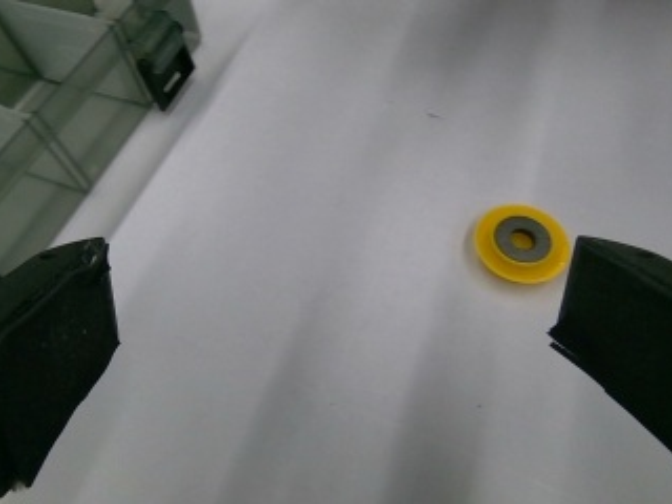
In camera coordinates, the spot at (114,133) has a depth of 18 centimeters.
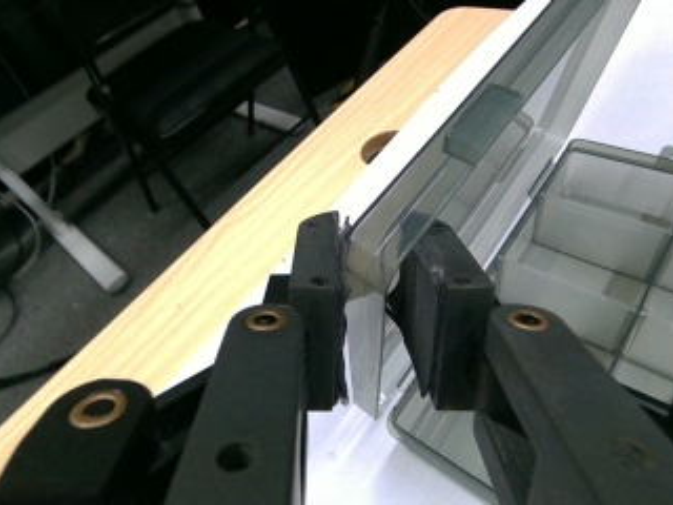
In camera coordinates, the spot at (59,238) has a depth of 145 centimeters.
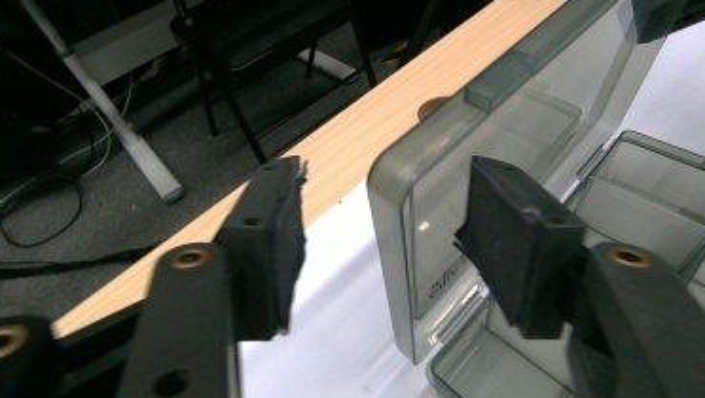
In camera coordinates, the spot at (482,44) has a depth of 45 centimeters.
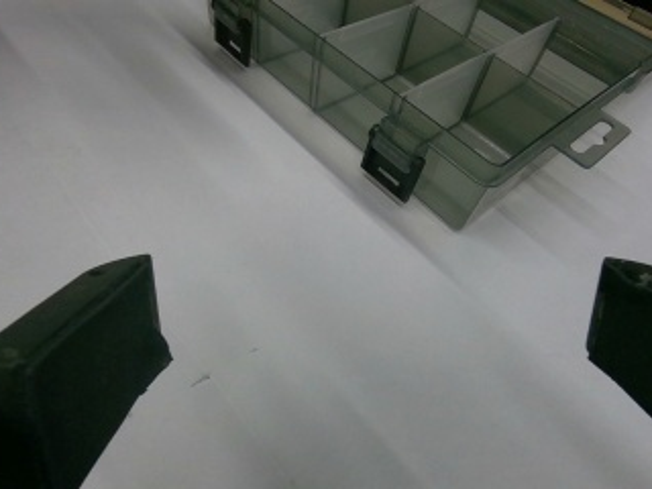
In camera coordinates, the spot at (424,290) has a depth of 17 centimeters.
